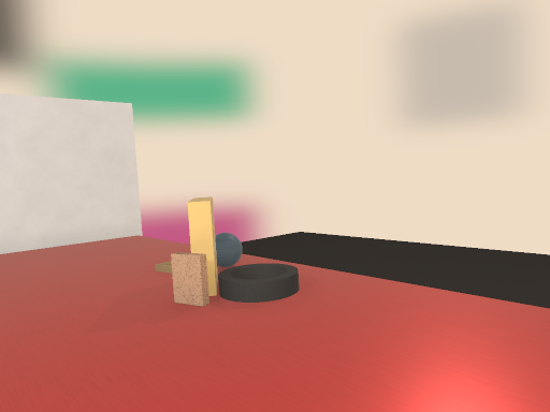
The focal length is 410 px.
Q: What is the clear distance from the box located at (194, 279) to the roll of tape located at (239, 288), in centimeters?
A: 2.3 centimetres
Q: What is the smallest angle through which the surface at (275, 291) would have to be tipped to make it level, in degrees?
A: 90°
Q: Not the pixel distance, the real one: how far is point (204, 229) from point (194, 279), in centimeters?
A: 6.6 centimetres
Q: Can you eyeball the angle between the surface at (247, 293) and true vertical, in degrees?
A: 0°
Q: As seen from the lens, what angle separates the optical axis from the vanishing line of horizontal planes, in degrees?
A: 4°
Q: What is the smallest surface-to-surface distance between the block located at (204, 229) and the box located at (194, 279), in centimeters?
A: 1.4 centimetres
